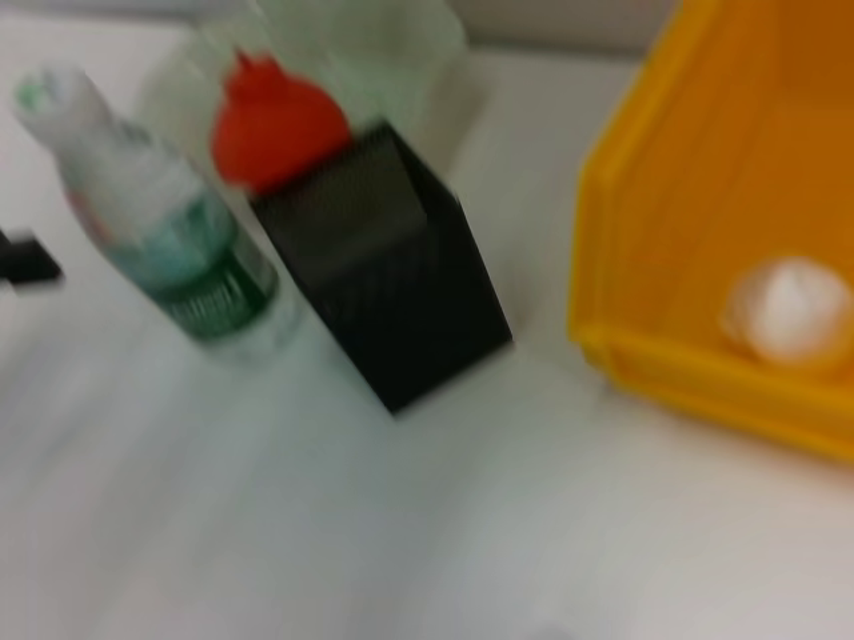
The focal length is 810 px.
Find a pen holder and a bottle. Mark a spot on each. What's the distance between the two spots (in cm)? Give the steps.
Pen holder: pixel (388, 286), depth: about 32.6 cm
Bottle: pixel (162, 220), depth: about 35.6 cm
Gap in the image plane: about 10.5 cm
Depth gap = 35.6 - 32.6 = 3.0 cm
Distance = sqrt(gap in the image plane^2 + depth gap^2) = sqrt(10.5^2 + 3.0^2) = 10.9 cm
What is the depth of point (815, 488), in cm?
31.8
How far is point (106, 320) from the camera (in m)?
0.496
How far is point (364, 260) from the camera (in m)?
0.311
